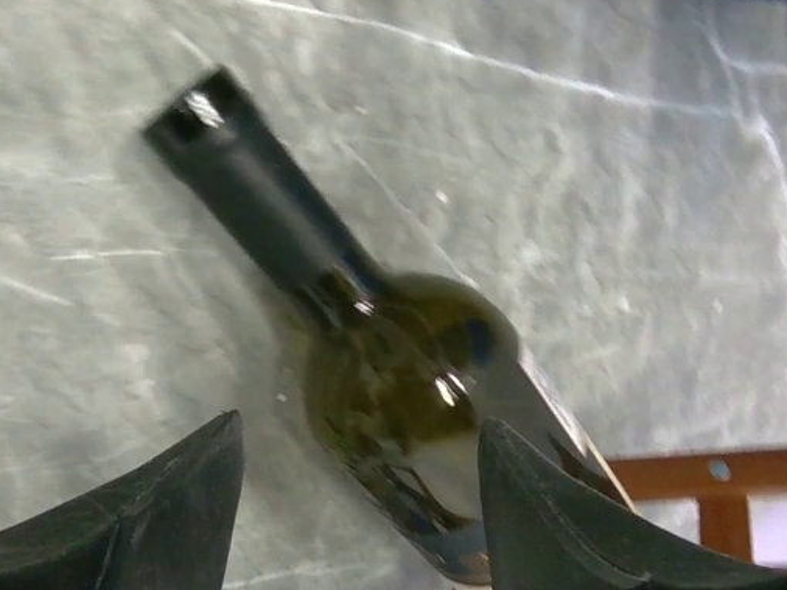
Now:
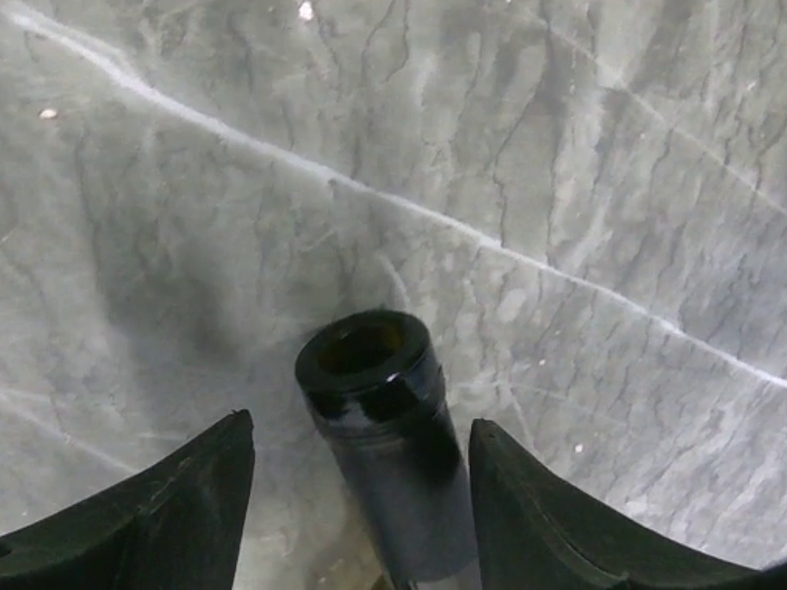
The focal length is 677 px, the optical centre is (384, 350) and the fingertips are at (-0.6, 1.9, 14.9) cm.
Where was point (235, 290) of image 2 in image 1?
[70, 90]
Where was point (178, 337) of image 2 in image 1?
[42, 148]
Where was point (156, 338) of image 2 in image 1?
[25, 153]
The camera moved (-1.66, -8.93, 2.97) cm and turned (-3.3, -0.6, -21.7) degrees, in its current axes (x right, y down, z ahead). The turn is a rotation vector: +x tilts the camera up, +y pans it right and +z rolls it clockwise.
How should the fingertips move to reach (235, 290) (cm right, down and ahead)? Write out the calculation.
Match in image 1: (70, 90)
Lens distortion: small
Corrected for the turn = (70, 90) rotated by (3.3, 0.6, 21.7) degrees = (198, -54)
Shift in y = -54 - 290 = -344 px
Pixels from centre = -54 - 350 = -404 px
Depth = (focal length · move down - pixels from centre · move ahead) / shift = (677 · (-8.93) - (-404) · 2.97) / (-344) = (-6045.61 - (-1199.88)) / (-344) = -4845.73 / (-344) = 14.1 cm
Right of the camera = (x - centre x) · depth / focal length = (235 - 384) · 14.1 / 677 = -3.1 cm
Down from the camera = (y - centre y) · depth / focal length = (290 - 350) · 14.1 / 677 = -1.2 cm
Offset = (right, down, depth) - fingertips = (-3.1, -1.2, 14.1) - (-0.6, 1.9, 14.9) = (-2.5, -3.1, -0.8) cm
Would closing now pinch that exact spot? no
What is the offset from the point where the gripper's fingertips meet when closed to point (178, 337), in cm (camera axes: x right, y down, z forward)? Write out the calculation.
Match in image 1: (42, 148)
Lens distortion: small
Corrected for the turn = (42, 148) rotated by (3.3, 0.6, 21.7) degrees = (151, -7)
Shift in y = -7 - 337 = -344 px
Pixels from centre = -7 - 350 = -357 px
Depth = (focal length · move down - pixels from centre · move ahead) / shift = (677 · (-8.93) - (-357) · 2.97) / (-344) = (-6045.61 - (-1060.29)) / (-344) = -4985.32 / (-344) = 14.5 cm
Right of the camera = (x - centre x) · depth / focal length = (178 - 384) · 14.5 / 677 = -4.4 cm
Down from the camera = (y - centre y) · depth / focal length = (337 - 350) · 14.5 / 677 = -0.3 cm
Offset = (right, down, depth) - fingertips = (-4.4, -0.3, 14.5) - (-0.6, 1.9, 14.9) = (-3.8, -2.2, -0.4) cm
Would closing now pinch that exact spot? maybe
